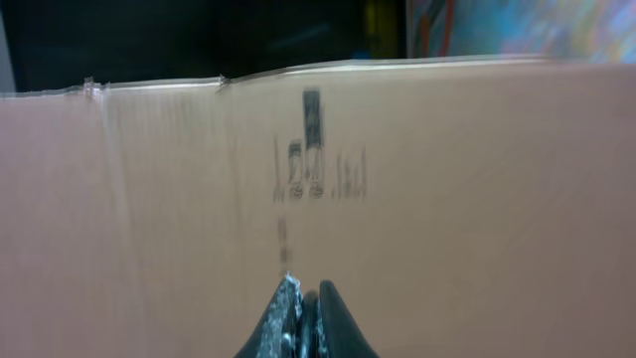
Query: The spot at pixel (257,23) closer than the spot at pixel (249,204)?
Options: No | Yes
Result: No
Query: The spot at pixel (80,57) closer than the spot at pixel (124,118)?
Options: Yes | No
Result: No
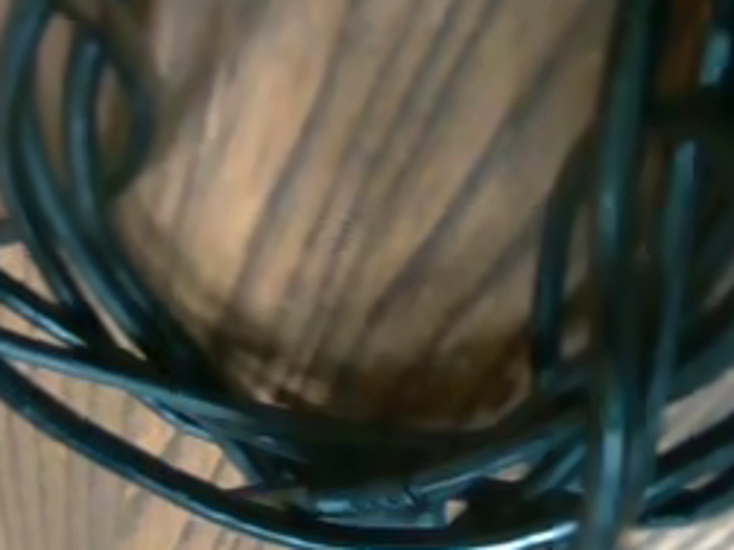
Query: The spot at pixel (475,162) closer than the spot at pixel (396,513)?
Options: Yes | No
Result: Yes
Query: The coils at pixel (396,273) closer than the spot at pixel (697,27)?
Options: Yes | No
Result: No
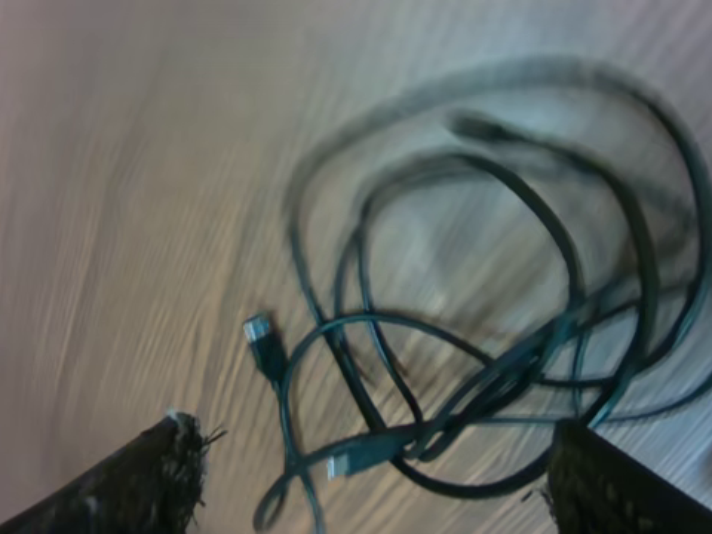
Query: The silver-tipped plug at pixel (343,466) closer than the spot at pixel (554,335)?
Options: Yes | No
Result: No
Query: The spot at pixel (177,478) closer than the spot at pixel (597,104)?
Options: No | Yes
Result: Yes
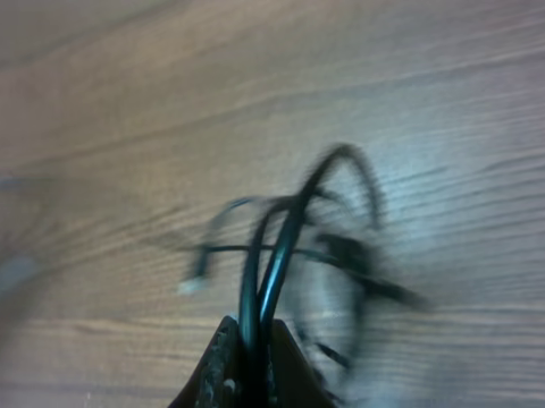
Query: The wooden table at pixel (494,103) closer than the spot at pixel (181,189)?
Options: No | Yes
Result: Yes
